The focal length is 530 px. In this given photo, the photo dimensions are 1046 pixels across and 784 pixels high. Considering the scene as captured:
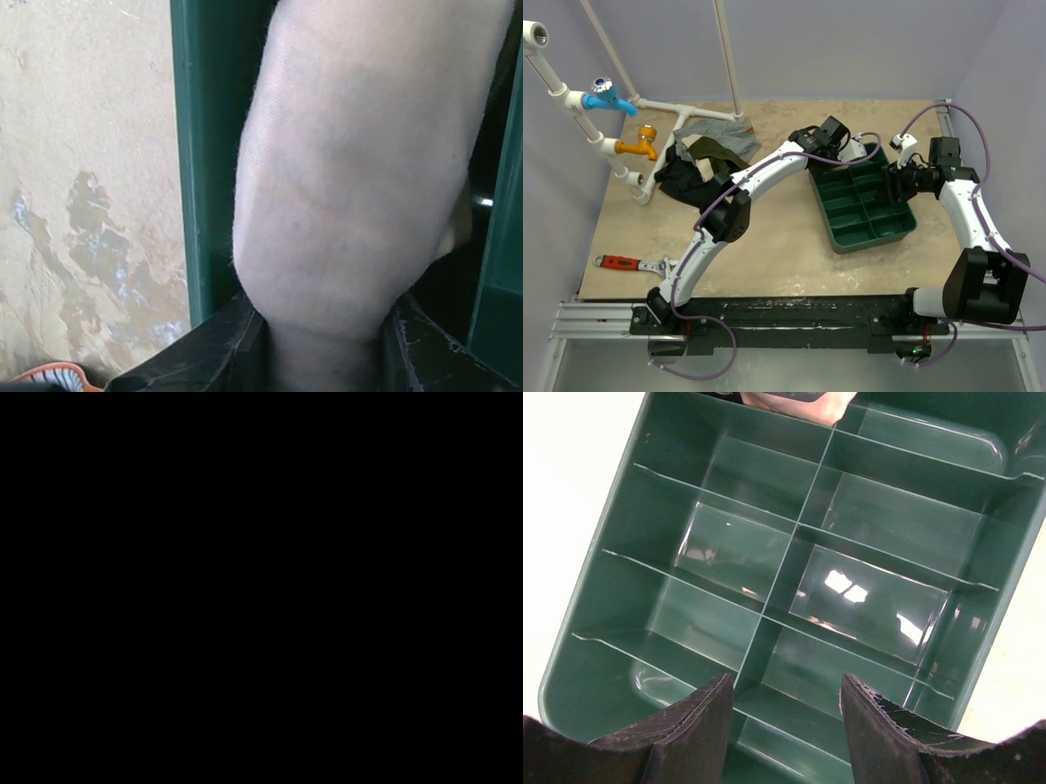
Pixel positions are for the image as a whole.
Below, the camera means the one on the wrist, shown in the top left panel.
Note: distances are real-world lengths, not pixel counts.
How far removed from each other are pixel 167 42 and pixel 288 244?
142 mm

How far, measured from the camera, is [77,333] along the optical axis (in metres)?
0.325

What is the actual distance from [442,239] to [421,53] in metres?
0.040

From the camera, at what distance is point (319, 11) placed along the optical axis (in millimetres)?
90

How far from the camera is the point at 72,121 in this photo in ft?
0.853

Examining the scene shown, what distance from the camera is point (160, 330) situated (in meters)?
0.287

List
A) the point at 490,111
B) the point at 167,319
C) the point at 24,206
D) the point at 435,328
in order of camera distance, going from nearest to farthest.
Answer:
the point at 435,328, the point at 490,111, the point at 167,319, the point at 24,206

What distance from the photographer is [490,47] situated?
0.302ft

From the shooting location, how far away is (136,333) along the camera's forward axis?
0.297 meters

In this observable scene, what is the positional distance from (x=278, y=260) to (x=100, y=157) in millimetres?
179

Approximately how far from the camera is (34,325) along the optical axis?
13.49 inches

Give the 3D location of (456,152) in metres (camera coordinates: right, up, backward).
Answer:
(0.037, 0.008, -0.097)

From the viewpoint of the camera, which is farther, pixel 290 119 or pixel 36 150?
pixel 36 150

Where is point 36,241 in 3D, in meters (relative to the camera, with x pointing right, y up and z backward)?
(-0.117, -0.024, -0.309)

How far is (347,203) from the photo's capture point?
0.318 feet

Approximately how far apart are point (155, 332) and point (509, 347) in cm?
18.5

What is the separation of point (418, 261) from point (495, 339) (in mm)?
87

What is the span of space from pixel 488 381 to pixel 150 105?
191 millimetres

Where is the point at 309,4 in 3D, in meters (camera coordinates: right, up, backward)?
(0.008, 0.033, -0.091)

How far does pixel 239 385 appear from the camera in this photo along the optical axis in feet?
0.257

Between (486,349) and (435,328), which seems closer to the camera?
(435,328)

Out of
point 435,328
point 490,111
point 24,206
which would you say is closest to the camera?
point 435,328

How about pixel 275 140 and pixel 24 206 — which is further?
pixel 24 206
